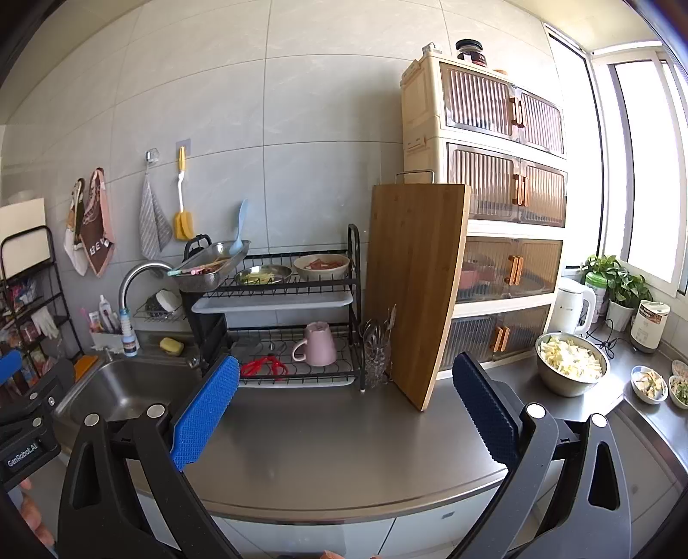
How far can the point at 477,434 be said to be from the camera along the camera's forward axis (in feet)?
1.50

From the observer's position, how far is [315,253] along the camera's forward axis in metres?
0.74

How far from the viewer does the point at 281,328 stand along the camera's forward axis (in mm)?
819

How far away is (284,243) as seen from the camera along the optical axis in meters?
0.74

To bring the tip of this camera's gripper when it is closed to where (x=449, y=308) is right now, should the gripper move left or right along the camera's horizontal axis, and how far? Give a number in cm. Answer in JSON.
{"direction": "right", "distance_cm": 19.8}

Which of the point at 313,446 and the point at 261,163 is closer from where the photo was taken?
the point at 313,446

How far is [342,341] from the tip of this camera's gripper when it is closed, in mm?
678

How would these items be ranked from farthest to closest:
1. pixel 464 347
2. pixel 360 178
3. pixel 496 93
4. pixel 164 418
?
pixel 360 178
pixel 464 347
pixel 496 93
pixel 164 418

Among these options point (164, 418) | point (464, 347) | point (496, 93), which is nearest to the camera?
point (164, 418)

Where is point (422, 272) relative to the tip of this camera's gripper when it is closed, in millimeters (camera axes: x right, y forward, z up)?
(161, 402, 58)

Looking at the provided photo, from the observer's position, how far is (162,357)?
0.74m

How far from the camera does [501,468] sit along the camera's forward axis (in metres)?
0.36

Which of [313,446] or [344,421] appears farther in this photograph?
[344,421]

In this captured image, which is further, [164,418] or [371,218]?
[371,218]

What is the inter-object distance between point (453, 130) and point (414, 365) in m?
0.52

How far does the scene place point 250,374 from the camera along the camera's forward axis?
2.021ft

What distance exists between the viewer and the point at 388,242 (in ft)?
2.13

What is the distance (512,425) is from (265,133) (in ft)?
2.56

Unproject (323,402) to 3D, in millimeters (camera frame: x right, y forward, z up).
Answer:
(-50, 597, -290)

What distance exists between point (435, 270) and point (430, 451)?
1.216 feet

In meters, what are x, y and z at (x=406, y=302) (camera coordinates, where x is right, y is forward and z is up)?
(0.143, 0.591, -0.045)

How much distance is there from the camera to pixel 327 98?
613 millimetres

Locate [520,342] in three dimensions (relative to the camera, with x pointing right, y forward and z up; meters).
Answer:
(0.540, 0.660, -0.183)

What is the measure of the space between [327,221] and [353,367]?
40.7 centimetres

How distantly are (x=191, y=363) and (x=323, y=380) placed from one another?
1.295ft

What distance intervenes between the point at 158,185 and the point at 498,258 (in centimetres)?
98.3

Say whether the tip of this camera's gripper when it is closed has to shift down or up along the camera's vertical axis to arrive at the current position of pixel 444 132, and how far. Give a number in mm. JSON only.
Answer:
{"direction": "up", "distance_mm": 342}
